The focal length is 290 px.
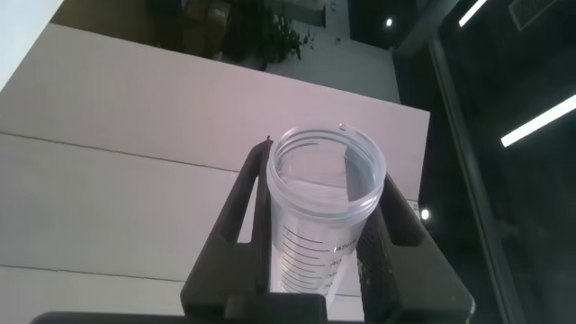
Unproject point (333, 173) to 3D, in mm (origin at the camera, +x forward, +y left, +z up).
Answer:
(110, -18, -3)

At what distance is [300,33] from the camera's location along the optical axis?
14.957 ft

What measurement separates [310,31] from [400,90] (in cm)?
173.5

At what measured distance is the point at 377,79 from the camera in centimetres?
473.2

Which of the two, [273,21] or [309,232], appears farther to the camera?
[273,21]

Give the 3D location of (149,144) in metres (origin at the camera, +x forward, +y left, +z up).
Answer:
(1.029, 0.480, 0.072)

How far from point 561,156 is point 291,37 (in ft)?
11.827

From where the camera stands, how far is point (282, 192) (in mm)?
84

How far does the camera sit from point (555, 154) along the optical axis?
3153 millimetres

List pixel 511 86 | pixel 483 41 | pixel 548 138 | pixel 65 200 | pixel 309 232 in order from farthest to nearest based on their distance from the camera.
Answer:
1. pixel 483 41
2. pixel 511 86
3. pixel 548 138
4. pixel 65 200
5. pixel 309 232

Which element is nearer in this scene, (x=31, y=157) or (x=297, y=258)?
(x=297, y=258)

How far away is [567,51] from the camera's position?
127.36 inches

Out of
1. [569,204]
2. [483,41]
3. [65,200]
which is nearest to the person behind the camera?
[65,200]

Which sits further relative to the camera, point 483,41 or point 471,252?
point 483,41

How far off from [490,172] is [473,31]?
2.177 m

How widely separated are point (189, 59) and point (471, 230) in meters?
3.801

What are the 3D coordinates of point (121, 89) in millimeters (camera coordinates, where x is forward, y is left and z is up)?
(1036, 589, 269)

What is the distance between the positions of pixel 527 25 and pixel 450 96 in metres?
1.167

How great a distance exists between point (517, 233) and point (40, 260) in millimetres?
4225

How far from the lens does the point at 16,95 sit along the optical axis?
94.0 cm

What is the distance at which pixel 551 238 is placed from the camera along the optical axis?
305.1cm

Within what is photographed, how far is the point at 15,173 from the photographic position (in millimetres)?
877

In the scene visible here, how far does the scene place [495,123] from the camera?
3.779 metres
